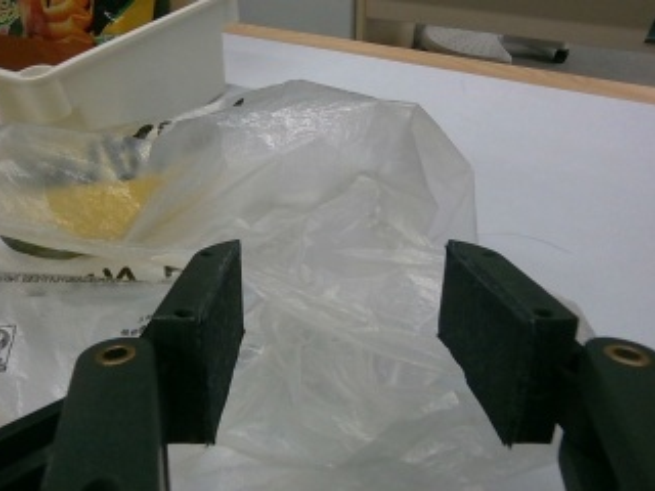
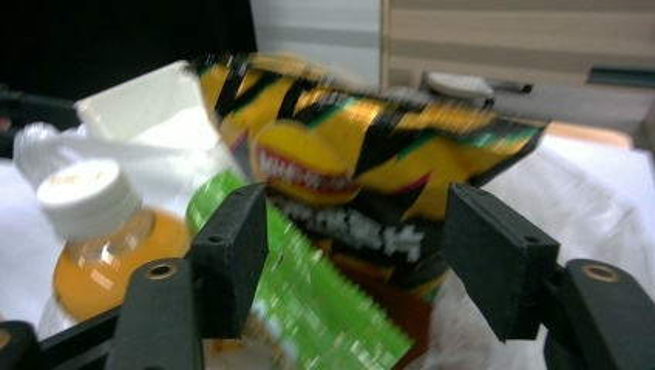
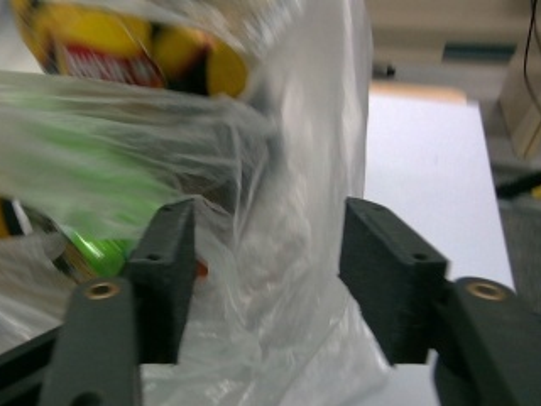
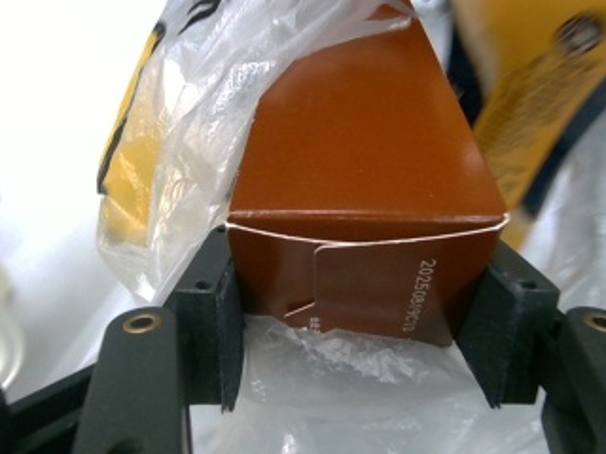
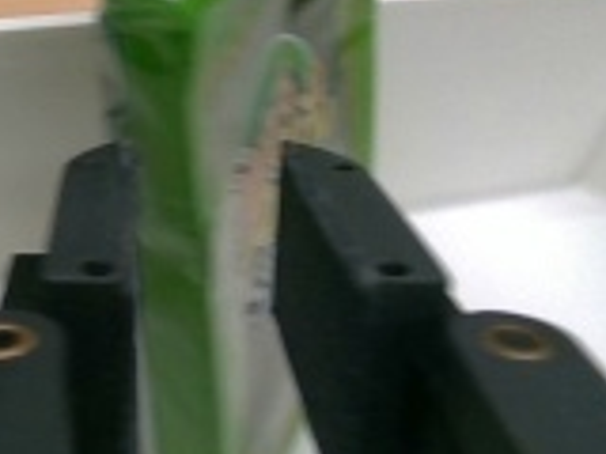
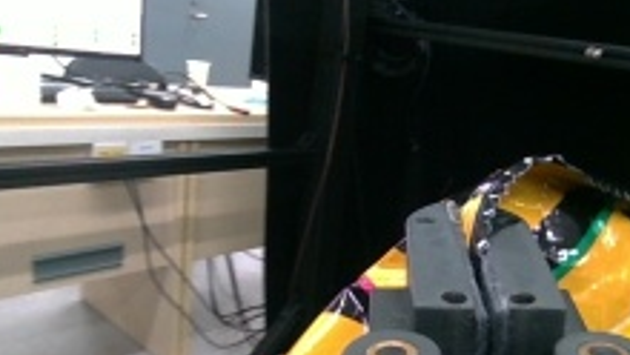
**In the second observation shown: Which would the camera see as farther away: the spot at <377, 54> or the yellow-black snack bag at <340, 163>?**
The spot at <377, 54> lies farther out.

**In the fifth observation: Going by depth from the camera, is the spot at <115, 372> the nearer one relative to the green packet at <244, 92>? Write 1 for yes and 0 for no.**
1

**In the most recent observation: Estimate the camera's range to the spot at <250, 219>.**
It's 72.4 in away.

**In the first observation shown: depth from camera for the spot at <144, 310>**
7.6 in.

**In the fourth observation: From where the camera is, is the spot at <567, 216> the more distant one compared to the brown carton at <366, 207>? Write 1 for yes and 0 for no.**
1

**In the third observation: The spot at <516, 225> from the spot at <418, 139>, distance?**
Best guess: 42.8 in.

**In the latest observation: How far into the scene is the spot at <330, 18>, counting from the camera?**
It's roughly 57.7 in from the lens.

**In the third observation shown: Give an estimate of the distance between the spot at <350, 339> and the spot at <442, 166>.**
8.9 in

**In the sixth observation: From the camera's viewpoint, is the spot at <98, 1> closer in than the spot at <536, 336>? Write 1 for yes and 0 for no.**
0

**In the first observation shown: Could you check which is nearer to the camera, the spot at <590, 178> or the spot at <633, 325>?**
Going with the spot at <633, 325>.

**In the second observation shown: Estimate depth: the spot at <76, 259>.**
5.3 in or so.

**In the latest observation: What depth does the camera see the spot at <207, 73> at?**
Estimated at 85.4 in.

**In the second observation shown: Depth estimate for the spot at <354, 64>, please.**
Its depth is about 63.9 in.

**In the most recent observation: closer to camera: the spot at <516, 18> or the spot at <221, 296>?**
That would be the spot at <516, 18>.

